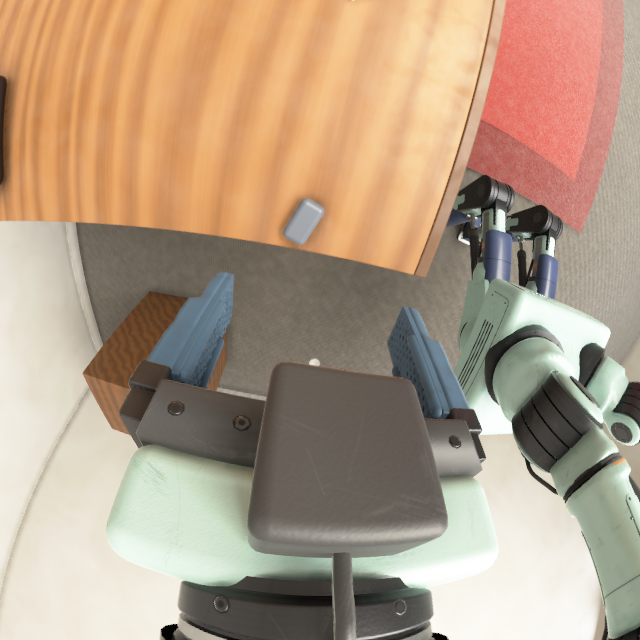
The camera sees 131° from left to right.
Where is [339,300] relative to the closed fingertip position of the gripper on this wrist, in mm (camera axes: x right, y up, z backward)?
(84, 76, -1016)

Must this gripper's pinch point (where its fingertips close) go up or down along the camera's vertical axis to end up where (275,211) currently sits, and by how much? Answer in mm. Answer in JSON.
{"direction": "up", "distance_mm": 99}

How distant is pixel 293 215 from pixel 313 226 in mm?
22

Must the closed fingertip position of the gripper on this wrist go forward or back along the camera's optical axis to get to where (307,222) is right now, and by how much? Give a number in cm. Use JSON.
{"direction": "forward", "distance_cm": 9.2}

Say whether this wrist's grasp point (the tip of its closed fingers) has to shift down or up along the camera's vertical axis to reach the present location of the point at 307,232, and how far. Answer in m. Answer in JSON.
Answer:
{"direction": "up", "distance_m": 0.077}

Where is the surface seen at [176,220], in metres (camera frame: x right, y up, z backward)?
(-0.151, 0.105, -0.256)

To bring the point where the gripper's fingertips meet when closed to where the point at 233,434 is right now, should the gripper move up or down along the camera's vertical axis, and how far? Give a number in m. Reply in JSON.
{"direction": "down", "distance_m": 0.033}

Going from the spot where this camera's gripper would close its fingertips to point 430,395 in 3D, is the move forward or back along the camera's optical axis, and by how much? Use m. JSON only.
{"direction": "back", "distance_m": 0.055}

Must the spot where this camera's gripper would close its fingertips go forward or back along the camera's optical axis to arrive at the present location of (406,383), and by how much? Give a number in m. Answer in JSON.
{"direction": "back", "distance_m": 0.101}

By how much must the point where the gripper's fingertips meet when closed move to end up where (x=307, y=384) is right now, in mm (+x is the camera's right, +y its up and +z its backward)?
(0, -18, 106)

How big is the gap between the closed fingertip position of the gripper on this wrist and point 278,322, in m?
1.100

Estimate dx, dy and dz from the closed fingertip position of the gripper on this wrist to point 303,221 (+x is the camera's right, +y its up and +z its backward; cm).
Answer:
(-1.3, 8.6, -9.1)

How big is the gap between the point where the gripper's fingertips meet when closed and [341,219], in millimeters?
139

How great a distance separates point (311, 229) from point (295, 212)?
0.073 feet

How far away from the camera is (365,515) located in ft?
0.107

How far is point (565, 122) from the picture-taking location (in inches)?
24.60

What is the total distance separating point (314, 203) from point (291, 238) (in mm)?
40

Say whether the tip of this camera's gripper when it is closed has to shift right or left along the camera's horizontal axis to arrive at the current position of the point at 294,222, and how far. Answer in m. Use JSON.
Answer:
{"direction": "left", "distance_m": 0.021}

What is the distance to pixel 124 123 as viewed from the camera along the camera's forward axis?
18.8cm

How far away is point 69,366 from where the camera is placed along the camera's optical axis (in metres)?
1.044
